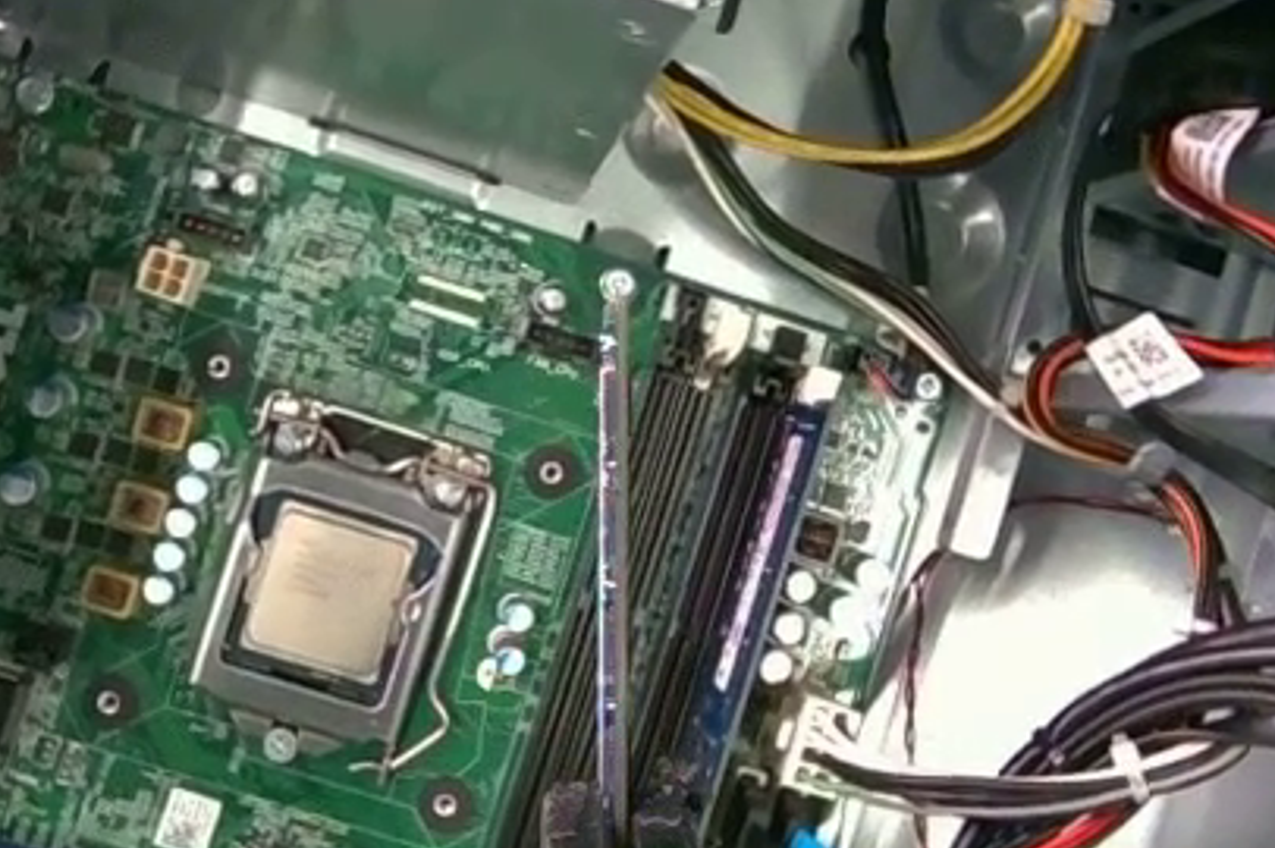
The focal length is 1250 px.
- To grasp the CPU socket, what opening width is needed? Reply in plain English.
- About 5.0 centimeters, judging by the image.
- Please tell me the depth of the CPU socket as seen from the camera. Reply in plain English.
- 26.4 centimeters.
